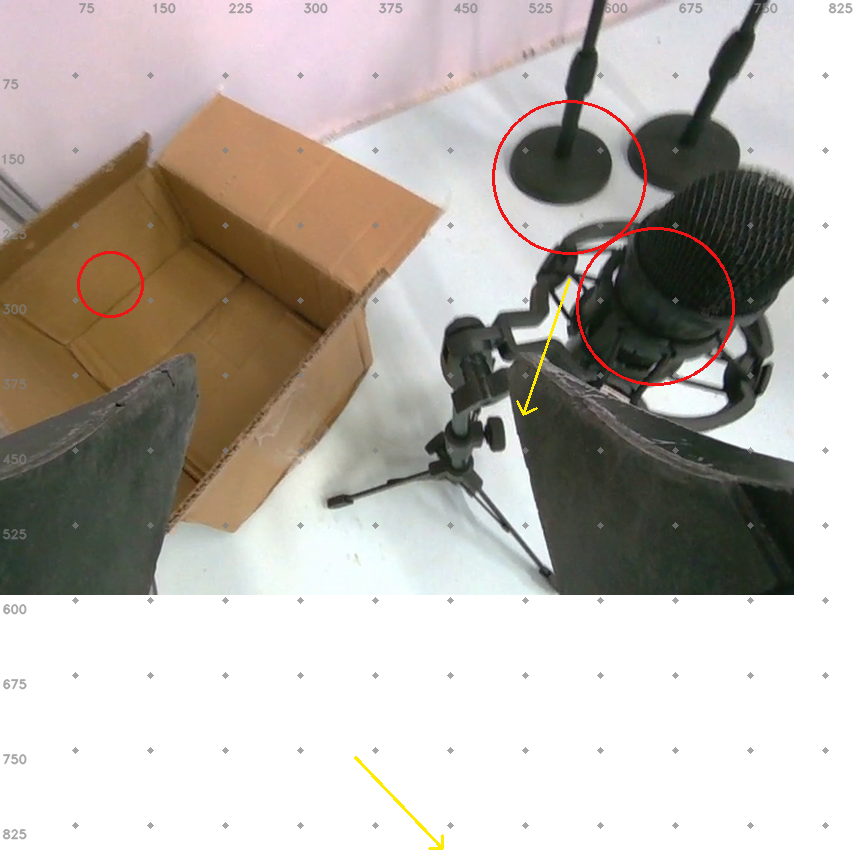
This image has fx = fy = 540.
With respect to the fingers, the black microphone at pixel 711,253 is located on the right.
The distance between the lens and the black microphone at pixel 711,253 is 0.17 m.
